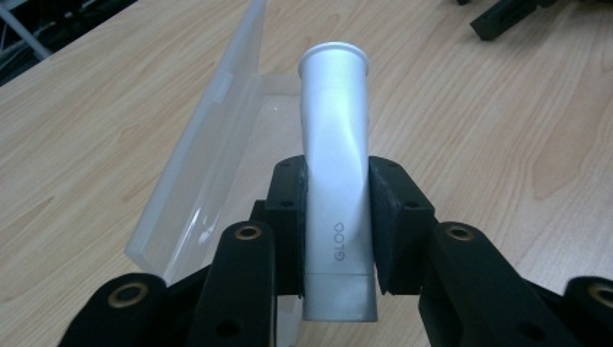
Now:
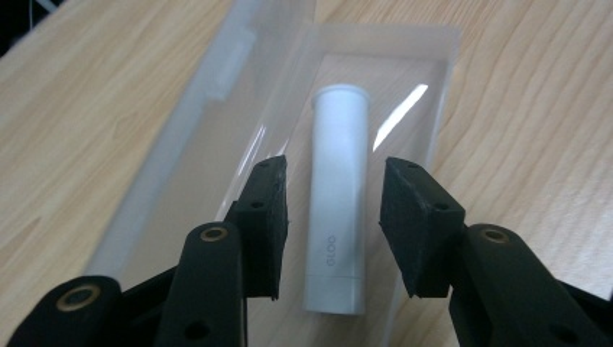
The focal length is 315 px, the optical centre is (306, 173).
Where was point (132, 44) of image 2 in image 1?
[136, 75]
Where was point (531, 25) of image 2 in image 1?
[406, 85]
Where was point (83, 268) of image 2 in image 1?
[91, 230]
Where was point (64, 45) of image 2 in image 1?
[76, 72]
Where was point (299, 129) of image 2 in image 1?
[260, 140]
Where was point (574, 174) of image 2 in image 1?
[418, 168]
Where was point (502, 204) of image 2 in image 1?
hidden
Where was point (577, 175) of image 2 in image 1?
[420, 169]
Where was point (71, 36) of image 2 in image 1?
[82, 66]
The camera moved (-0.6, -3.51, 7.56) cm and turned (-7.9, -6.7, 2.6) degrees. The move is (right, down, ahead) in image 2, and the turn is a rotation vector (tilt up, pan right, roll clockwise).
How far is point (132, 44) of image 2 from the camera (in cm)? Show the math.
Match in image 1: (136, 75)
Lens distortion: small
Without the rotation = (136, 75) rotated by (7.9, 6.7, -2.6) degrees = (169, 39)
Parallax in x = 169 - 132 = 37 px
Pixels from centre = 169 - 306 = -137 px
Depth = (focal length * move right - pixels from centre * move ahead) / parallax = (315 * (-0.6) - (-137) * 7.56) / 37 = (-189 - (-1035.72)) / 37 = 846.72 / 37 = 22.9 cm
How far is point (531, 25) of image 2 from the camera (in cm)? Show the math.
Match in image 1: (406, 85)
Lens distortion: small
Without the rotation = (406, 85) rotated by (7.9, 6.7, -2.6) degrees = (449, 25)
Parallax in x = 449 - 531 = -82 px
Pixels from centre = 449 - 306 = 143 px
Depth = (focal length * move right - pixels from centre * move ahead) / parallax = (315 * (-0.6) - 143 * 7.56) / (-82) = (-189 - 1081.08) / (-82) = -1270.08 / (-82) = 15.5 cm
